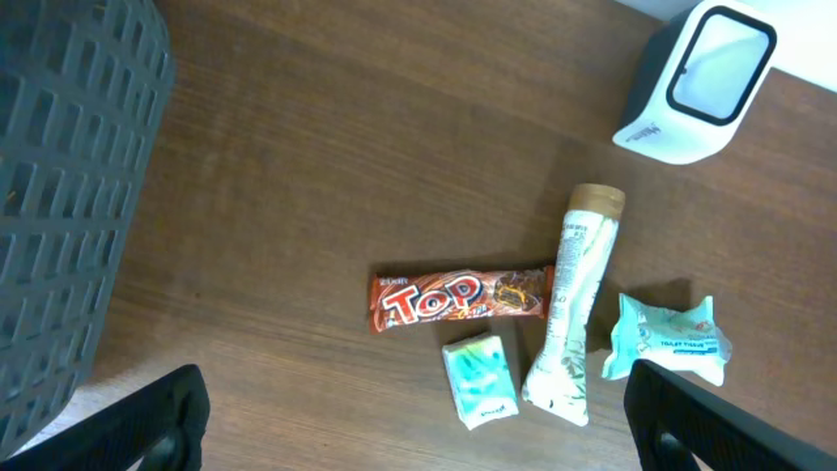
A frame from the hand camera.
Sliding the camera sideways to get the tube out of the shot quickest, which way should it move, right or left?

left

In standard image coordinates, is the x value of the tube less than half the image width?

no

